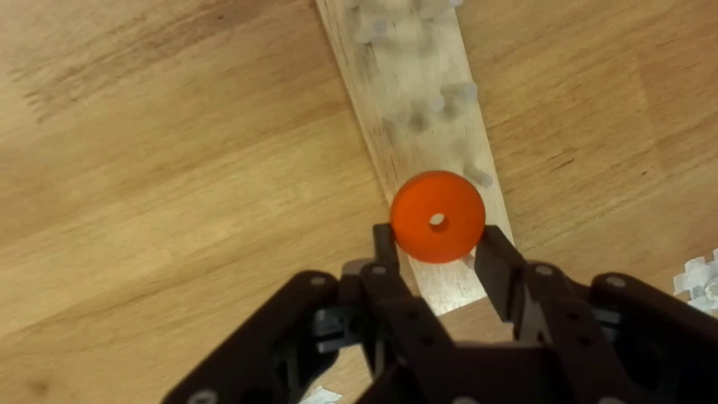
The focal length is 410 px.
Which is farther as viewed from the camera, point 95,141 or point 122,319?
point 122,319

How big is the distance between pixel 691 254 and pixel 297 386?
25.1cm

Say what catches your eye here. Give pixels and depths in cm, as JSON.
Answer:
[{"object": "wooden rack", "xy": [404, 62], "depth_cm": 17.6}]

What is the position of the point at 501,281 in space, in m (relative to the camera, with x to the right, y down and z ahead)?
(0.048, 0.026, 0.141)

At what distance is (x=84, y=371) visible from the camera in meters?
0.21

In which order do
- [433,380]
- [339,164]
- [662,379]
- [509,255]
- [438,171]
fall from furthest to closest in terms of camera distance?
[339,164] → [438,171] → [509,255] → [662,379] → [433,380]

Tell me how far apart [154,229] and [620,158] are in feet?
0.78

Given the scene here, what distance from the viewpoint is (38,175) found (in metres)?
0.18

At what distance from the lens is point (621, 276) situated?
12.1 centimetres

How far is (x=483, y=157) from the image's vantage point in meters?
0.19

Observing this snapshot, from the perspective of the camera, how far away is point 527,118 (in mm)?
203

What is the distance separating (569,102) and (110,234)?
0.750 feet

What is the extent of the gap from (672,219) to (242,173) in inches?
9.25

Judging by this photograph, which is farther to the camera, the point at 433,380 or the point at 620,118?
the point at 620,118

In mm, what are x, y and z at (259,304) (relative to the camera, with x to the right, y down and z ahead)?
(-52, 51, 211)

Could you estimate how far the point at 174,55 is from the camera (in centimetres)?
17.3

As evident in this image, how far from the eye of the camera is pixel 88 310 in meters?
0.20

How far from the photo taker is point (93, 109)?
0.17m
